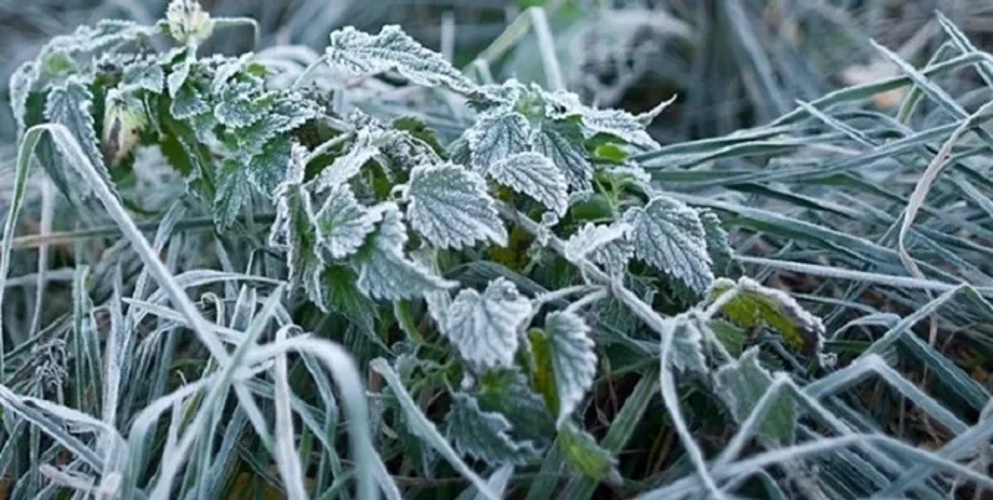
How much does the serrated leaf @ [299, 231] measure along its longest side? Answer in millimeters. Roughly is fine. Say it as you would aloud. Forty-eight millimetres.
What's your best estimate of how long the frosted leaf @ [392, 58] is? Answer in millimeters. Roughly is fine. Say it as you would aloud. Fifty millimetres.
